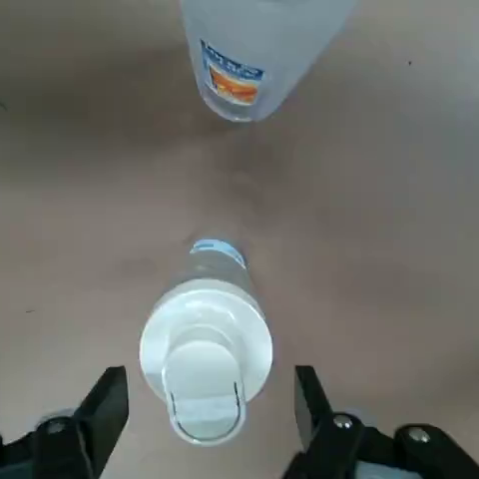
Measured across, the white cap comes to 2.3 inches.
